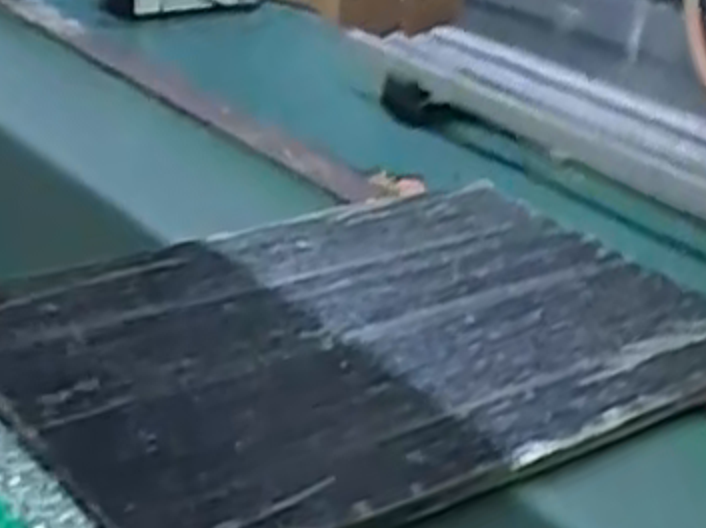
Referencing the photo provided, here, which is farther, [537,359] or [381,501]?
[537,359]

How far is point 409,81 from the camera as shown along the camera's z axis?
3.981ft

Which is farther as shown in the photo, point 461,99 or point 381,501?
point 461,99

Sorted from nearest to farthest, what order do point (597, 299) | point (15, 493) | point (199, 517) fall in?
point (15, 493) < point (199, 517) < point (597, 299)

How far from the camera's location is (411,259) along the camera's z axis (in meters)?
0.886

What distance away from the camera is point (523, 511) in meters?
0.648

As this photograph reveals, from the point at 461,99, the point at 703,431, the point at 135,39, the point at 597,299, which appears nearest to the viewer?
the point at 703,431

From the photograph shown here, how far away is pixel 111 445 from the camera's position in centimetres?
64.6

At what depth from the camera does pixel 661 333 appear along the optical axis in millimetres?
808

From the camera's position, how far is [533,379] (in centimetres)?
73.9

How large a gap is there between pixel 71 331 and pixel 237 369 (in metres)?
0.111

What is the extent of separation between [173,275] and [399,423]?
0.209 metres

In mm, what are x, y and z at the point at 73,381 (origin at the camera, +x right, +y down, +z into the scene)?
(-156, 65, 708)

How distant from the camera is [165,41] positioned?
1513 millimetres

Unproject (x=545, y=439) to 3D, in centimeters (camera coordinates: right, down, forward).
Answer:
(10.6, 9.7, 68.8)

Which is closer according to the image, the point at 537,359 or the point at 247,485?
the point at 247,485

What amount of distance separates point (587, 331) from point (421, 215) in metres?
0.210

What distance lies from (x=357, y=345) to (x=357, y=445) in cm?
12.1

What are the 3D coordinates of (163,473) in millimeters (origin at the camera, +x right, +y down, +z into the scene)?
(-95, 104, 632)

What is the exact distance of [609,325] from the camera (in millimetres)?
802

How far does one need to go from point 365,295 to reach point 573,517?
23.9 centimetres

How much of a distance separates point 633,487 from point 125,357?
0.988ft

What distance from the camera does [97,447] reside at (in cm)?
64.5
